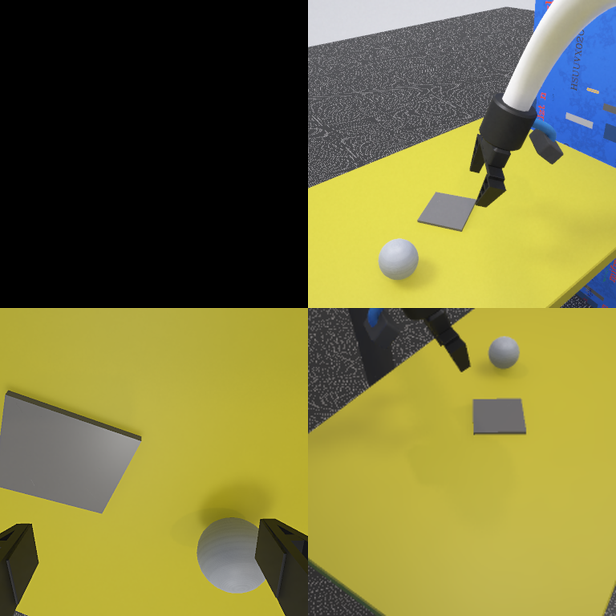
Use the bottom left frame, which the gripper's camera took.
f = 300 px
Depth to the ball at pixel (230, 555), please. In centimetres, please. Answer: 21.8 centimetres.
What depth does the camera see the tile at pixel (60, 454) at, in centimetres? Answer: 20.2 centimetres.
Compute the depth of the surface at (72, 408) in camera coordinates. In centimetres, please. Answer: 18.3 centimetres.
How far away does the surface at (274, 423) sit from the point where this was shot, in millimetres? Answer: 192 millimetres.
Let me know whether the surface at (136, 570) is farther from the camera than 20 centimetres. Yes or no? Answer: Yes.
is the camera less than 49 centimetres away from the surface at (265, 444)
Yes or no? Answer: Yes.
